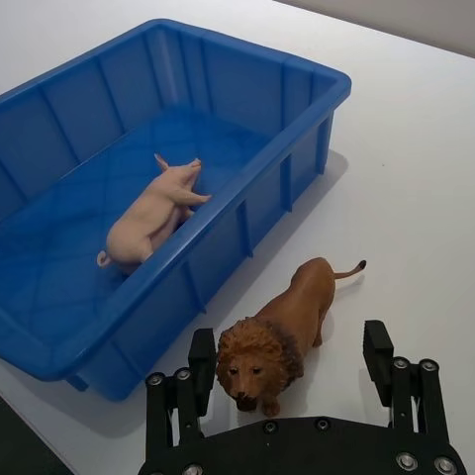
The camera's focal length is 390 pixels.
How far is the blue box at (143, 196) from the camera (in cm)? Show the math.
Physical span ≈ 17.9 cm
Edge pixels: (18, 87), (232, 273)
Span in pixels = √((232 - 18)² + (273 - 87)²) = 284 px
Depth = focal length · physical span / span in pixels = 390 · 17.9 / 284 = 24.6 cm
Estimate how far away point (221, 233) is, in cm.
20.2
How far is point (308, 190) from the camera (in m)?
0.29
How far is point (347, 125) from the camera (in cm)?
34.2
